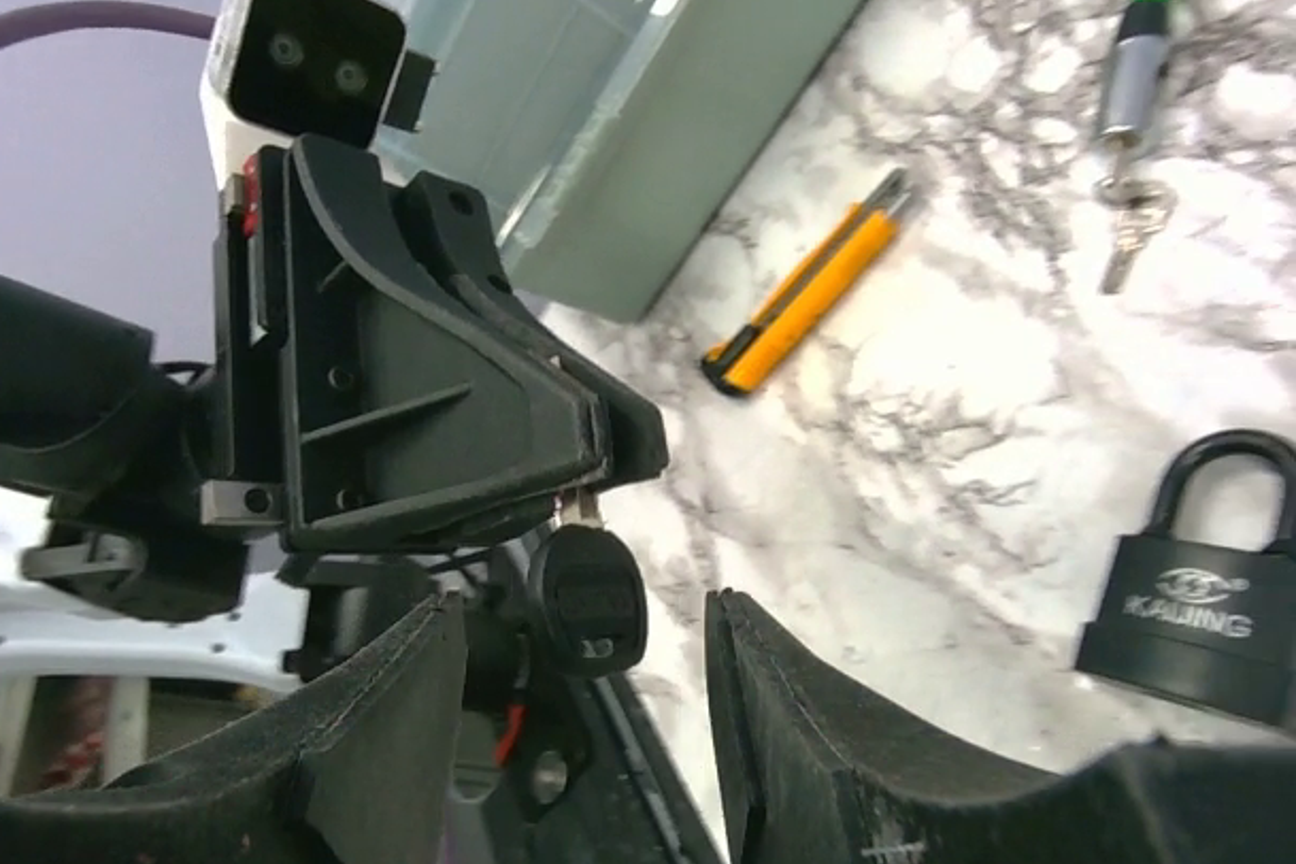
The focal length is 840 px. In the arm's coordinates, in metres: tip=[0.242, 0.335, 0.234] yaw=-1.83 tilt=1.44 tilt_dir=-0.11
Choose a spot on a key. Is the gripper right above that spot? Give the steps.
Key: pixel (1148, 213)
Where the gripper would land: (588, 611)
Offset right in the image ≈ 0.074 m
Offset up in the image ≈ 0.188 m
Image right, in the arm's axes = (cos(yaw), sin(yaw)) = (cos(-1.83), sin(-1.83)) = (-0.256, -0.967)
Image up, in the arm's axes = (-sin(yaw), cos(yaw)) = (0.967, -0.256)
Move = offset right · image right + offset up · image up = 0.074 · (-0.256, -0.967) + 0.188 · (0.967, -0.256) = (0.163, -0.120) m
Target = tip + move = (0.242, 0.335) + (0.163, -0.120) = (0.405, 0.215) m
Distance to move = √(0.163² + (-0.120)²) = 0.202 m
Lined up (within 0.02 m)? 0.202 ≥ 0.02, so no
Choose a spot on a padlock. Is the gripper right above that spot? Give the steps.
Padlock: pixel (1194, 628)
Where the gripper would land: (588, 611)
Offset right in the image ≈ 0.045 m
Offset up in the image ≈ 0.028 m, ignoring height (the point only appears below the landing spot because of the viewpoint)
Image right, in the arm's axes = (cos(yaw), sin(yaw)) = (cos(-1.83), sin(-1.83)) = (-0.256, -0.967)
Image up, in the arm's axes = (-sin(yaw), cos(yaw)) = (0.967, -0.256)
Move = offset right · image right + offset up · image up = 0.045 · (-0.256, -0.967) + 0.028 · (0.967, -0.256) = (0.016, -0.051) m
Target = tip + move = (0.242, 0.335) + (0.016, -0.051) = (0.258, 0.284) m
Distance to move = √(0.016² + (-0.051)²) = 0.053 m
Lined up (within 0.02 m)? 0.053 ≥ 0.02, so no
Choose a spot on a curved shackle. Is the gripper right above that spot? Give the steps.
Curved shackle: pixel (1214, 447)
Where the gripper would land: (588, 611)
Offset right in the image ≈ 0.066 m
Offset up in the image ≈ 0.085 m
Image right, in the arm's axes = (cos(yaw), sin(yaw)) = (cos(-1.83), sin(-1.83)) = (-0.256, -0.967)
Image up, in the arm's axes = (-sin(yaw), cos(yaw)) = (0.967, -0.256)
Move = offset right · image right + offset up · image up = 0.066 · (-0.256, -0.967) + 0.085 · (0.967, -0.256) = (0.065, -0.086) m
Target = tip + move = (0.242, 0.335) + (0.065, -0.086) = (0.307, 0.249) m
Distance to move = √(0.065² + (-0.086)²) = 0.108 m
Lined up (within 0.02 m)? 0.108 ≥ 0.02, so no
